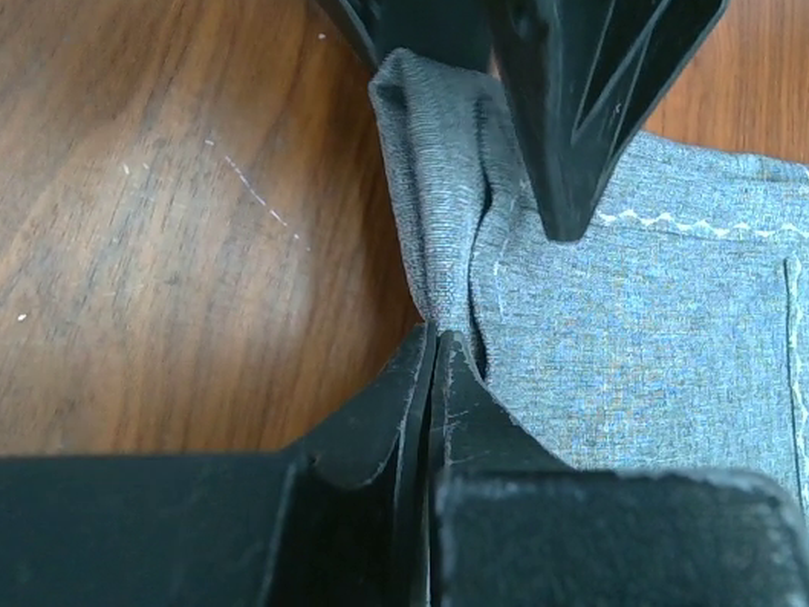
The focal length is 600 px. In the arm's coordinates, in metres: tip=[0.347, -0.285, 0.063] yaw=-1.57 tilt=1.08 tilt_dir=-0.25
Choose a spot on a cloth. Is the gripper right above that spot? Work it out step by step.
Cloth: pixel (656, 343)
Where the gripper would land: (382, 346)
Gap right in the image: about 0.115 m
Gap up in the image: about 0.002 m
Image right, in the arm's axes = (cos(yaw), sin(yaw)) = (cos(-1.57), sin(-1.57)) = (0.001, -1.000)
Image up, in the arm's axes = (-sin(yaw), cos(yaw)) = (1.000, 0.001)
Move = gap right * image right + gap up * image up = 0.115 * (0.001, -1.000) + 0.002 * (1.000, 0.001) = (0.002, -0.115) m
Goal = tip + move = (0.347, -0.285) + (0.002, -0.115) = (0.349, -0.400) m
Length of the move = sqrt(0.002^2 + (-0.115)^2) = 0.115 m
Lined up (within 0.02 m)? 0.115 >= 0.02, so no
